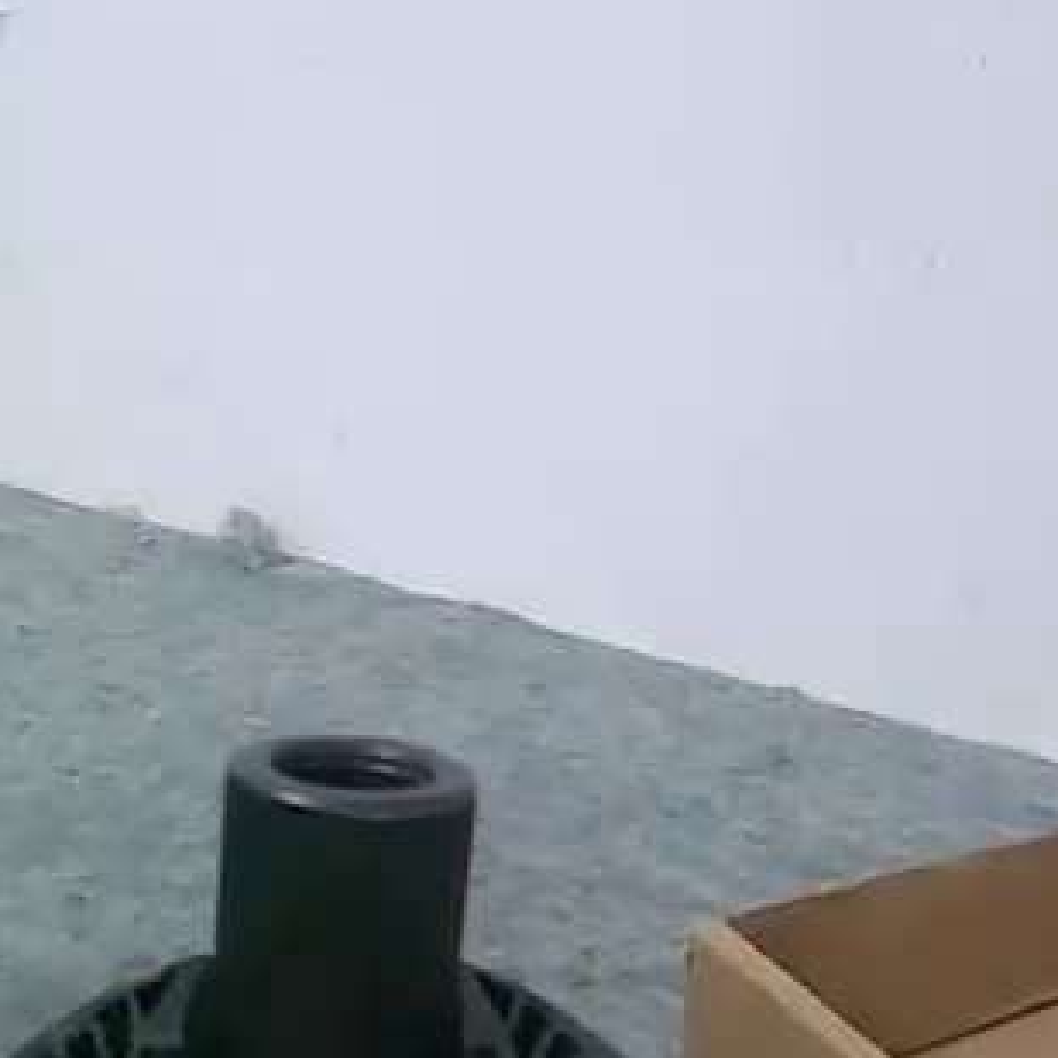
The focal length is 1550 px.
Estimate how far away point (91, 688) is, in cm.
41.6
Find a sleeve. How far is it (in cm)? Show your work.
Pixel: (348, 970)
Endpoints: (199, 992), (463, 1002)
Apparent size = √((463 - 199)² + (1002 - 992)²) = 264 px
True size ≈ 2.1 cm
Distance from the camera = focal length · true size / apparent size = 1550 · 2.1 / 264 = 12.3 cm
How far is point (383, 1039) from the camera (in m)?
0.116
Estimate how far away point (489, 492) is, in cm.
48.9
